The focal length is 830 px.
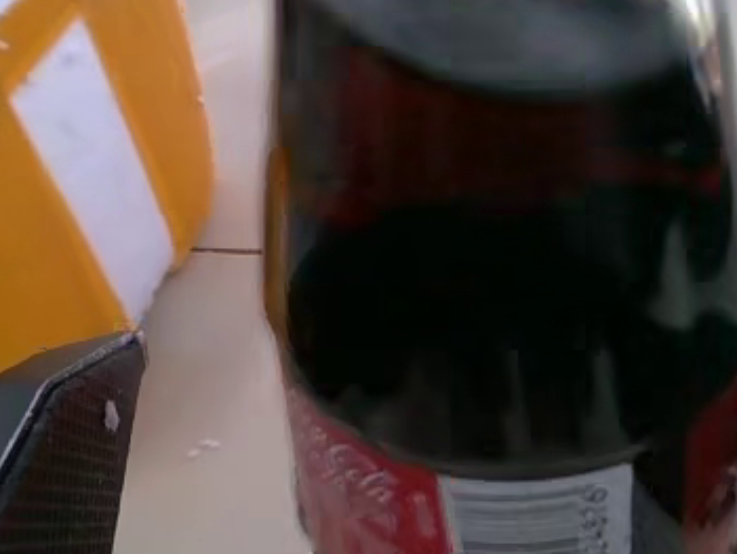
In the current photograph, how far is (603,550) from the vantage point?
0.250 ft

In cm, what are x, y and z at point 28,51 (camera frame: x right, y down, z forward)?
(-7.7, -5.1, 18.3)

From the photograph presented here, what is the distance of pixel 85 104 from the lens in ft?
0.674

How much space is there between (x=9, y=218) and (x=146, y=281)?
0.062 m

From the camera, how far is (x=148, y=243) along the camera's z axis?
23.6 centimetres

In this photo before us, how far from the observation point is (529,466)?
0.070 m

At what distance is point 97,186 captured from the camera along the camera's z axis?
8.30 inches

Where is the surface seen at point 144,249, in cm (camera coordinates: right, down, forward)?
(-6.4, -0.8, 23.3)

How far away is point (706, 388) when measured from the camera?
0.077 m

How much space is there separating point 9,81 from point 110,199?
4.8cm

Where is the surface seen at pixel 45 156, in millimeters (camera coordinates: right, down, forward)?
(-75, -28, 189)

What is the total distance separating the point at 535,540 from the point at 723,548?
0.030 m

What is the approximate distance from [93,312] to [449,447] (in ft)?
0.522

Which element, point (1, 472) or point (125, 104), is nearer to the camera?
point (1, 472)

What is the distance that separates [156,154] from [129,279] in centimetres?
3.9

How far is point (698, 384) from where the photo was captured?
76 mm

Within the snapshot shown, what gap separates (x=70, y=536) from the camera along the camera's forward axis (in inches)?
2.84

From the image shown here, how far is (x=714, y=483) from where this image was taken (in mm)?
84

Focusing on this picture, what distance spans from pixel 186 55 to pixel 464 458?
0.215m

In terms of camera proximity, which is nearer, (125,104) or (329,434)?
(329,434)
